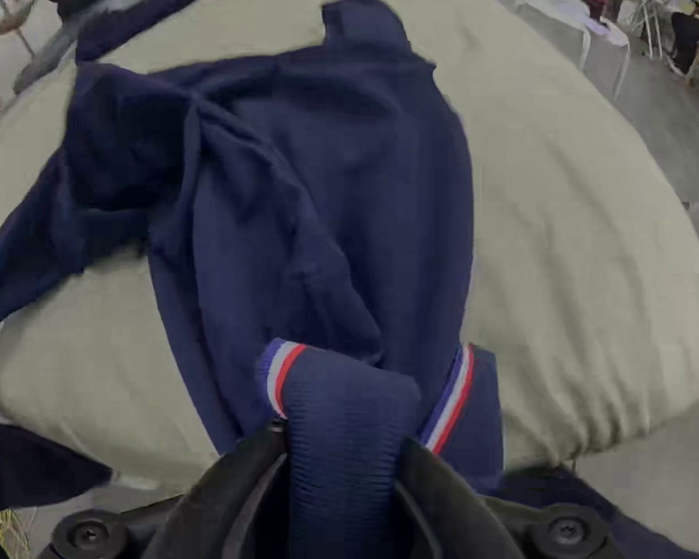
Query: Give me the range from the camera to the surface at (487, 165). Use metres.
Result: 0.226 m.
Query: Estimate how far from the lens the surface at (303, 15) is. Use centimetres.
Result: 41.5 cm.
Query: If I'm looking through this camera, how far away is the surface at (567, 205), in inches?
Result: 8.1 in.
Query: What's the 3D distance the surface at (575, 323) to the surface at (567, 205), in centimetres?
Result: 9.3 cm.
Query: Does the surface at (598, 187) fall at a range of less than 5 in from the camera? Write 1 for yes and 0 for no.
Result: 0
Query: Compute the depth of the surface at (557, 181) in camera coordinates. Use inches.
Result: 8.5 in.
